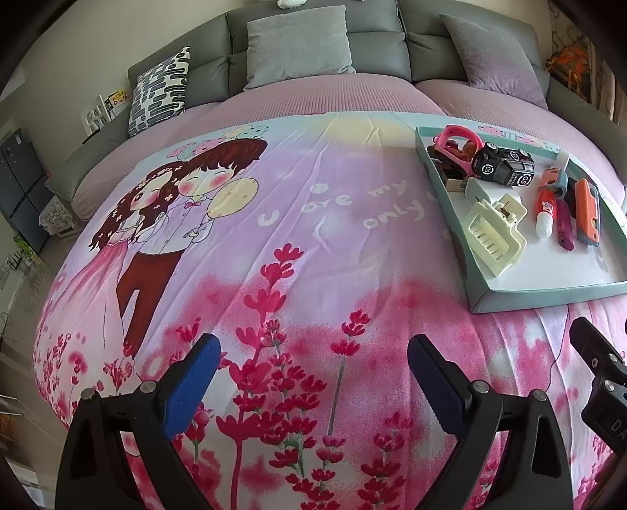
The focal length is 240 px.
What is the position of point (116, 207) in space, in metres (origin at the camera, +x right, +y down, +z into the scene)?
(-0.348, -0.112, 0.312)

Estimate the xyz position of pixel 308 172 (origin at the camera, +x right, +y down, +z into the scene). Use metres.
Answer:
(-0.004, -0.111, 0.256)

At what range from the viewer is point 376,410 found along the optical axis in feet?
0.368

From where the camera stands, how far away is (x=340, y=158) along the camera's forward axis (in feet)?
0.867

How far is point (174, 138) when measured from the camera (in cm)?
54.9

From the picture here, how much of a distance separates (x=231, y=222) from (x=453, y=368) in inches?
8.74

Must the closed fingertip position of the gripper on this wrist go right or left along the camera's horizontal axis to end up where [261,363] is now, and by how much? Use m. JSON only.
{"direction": "left", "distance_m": 0.031}

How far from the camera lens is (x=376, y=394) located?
11.8 cm

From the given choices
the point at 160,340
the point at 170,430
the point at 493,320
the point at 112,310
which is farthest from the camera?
the point at 112,310

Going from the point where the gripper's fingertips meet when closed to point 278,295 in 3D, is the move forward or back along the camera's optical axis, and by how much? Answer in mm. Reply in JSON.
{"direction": "forward", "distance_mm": 40}

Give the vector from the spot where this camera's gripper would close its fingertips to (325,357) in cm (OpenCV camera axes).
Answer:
(0.8, 1.7, 0.7)

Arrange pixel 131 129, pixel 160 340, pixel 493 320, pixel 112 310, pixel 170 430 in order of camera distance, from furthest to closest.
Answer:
pixel 131 129 → pixel 112 310 → pixel 160 340 → pixel 493 320 → pixel 170 430

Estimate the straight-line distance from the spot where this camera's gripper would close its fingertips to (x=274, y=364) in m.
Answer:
0.034

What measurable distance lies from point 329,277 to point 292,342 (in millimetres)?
53

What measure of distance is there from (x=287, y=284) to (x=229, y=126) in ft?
1.568

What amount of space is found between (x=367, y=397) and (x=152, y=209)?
0.342 metres

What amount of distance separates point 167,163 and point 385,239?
41.2 cm

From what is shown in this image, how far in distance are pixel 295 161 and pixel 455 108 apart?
48.5 centimetres

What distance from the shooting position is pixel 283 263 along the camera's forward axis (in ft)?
0.614

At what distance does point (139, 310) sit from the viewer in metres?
0.180

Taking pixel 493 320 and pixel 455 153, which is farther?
pixel 455 153

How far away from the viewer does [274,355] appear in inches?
5.64

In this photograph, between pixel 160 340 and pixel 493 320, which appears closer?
pixel 493 320

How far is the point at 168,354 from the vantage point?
151 mm

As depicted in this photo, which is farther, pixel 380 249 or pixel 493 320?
pixel 380 249

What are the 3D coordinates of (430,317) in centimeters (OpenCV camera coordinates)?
(7.6, 3.1, 14.0)

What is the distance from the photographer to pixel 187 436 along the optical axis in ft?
0.368
